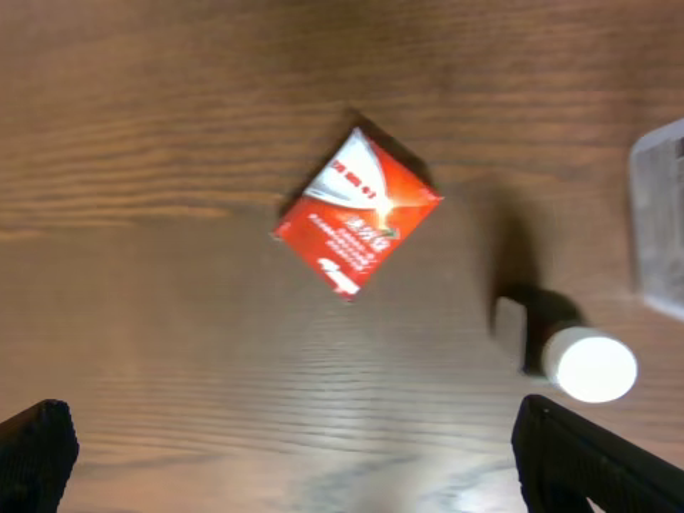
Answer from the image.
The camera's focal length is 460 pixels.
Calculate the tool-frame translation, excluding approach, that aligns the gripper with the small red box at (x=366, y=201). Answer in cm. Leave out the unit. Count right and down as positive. 5.2, 2.3
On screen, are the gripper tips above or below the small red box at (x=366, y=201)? below
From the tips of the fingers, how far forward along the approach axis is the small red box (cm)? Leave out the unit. 20.2
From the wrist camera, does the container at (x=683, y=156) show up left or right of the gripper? right
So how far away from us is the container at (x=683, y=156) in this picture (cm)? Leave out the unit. 23.2
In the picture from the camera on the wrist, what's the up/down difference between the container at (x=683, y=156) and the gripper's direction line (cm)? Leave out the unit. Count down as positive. -1.6
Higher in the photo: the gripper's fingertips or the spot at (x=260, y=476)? the gripper's fingertips
